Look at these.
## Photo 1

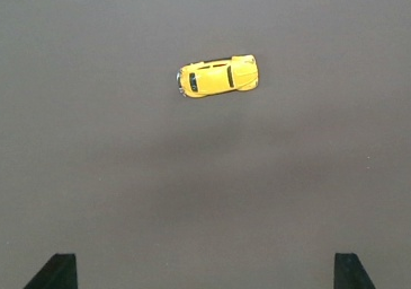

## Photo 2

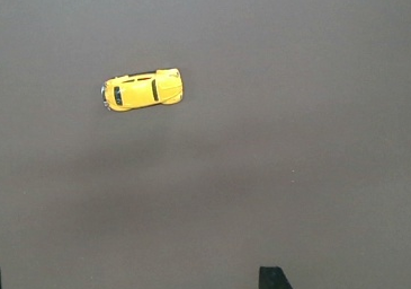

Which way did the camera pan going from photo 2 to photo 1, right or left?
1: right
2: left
2: left
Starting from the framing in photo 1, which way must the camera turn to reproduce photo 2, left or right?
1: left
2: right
2: right
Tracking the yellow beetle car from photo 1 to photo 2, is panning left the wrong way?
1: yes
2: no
2: no
